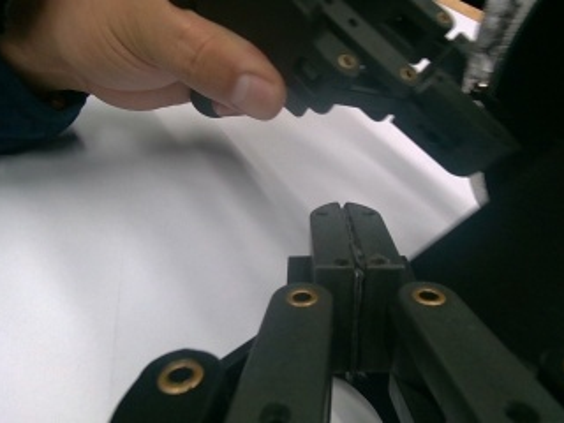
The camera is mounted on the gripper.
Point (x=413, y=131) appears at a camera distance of 134 millimetres.
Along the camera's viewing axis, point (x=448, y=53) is 136 millimetres out.
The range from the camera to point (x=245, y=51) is 126 millimetres.
